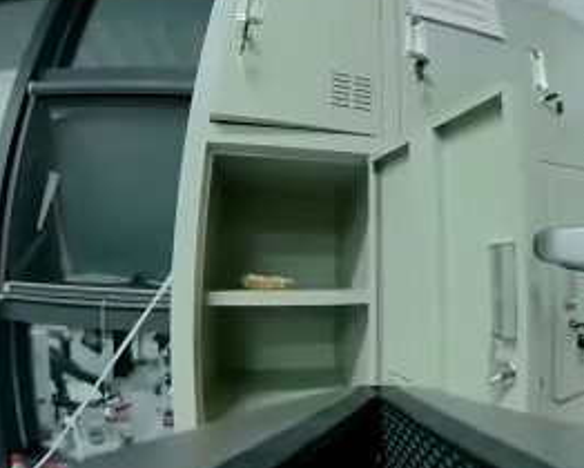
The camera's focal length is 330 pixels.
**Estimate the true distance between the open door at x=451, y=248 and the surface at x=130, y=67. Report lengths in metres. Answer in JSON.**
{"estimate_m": 1.37}

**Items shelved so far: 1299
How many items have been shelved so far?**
1299 items

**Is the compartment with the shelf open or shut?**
Open

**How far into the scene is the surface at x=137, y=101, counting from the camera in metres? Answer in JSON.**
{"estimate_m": 1.33}

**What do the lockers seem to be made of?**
The lockers seem to be made of painted metal.

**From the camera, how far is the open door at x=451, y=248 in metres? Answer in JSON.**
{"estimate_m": 0.32}

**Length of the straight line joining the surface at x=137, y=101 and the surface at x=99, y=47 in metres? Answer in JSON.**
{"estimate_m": 0.42}

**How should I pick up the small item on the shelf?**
Grip it gently around its middle

